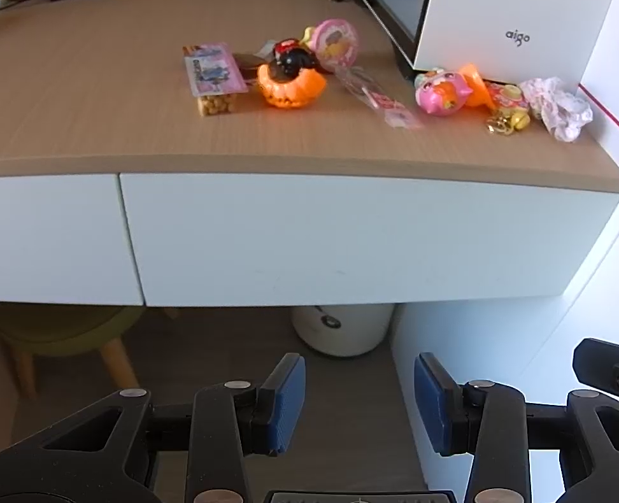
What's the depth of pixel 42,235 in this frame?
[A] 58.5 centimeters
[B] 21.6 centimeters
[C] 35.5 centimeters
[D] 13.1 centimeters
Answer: C
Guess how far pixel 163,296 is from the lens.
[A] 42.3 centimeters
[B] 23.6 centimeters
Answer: A
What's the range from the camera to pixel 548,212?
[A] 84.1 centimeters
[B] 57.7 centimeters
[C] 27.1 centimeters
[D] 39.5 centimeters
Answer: D
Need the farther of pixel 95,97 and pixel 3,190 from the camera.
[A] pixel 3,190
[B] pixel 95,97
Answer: B
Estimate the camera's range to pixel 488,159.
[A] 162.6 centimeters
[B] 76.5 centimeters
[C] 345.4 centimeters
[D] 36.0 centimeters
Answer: D
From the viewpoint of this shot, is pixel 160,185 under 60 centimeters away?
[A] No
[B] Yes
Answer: B
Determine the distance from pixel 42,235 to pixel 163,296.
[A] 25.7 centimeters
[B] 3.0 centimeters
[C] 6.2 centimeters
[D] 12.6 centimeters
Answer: D
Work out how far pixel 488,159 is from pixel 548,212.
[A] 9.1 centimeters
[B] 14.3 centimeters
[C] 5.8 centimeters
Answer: A
